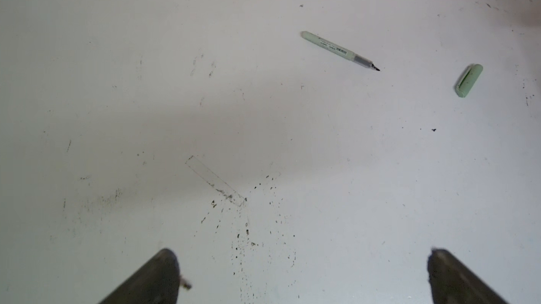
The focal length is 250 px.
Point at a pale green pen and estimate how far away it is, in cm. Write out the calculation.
Position in the image: (309, 36)
Endpoints: (301, 33), (376, 67)
Span in pixels = √((376 − 301)² + (67 − 33)²) = 82 px
Actual span ≈ 11.8 cm
Distance from the camera = focal length × actual span ÷ span in pixels = 250 × 11.8 ÷ 82 = 36.0 cm
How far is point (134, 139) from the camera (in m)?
0.311
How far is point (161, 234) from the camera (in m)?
0.277
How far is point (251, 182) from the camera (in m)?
0.302
